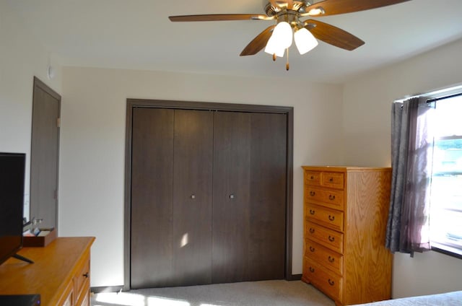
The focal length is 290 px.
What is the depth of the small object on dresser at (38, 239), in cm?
169.2
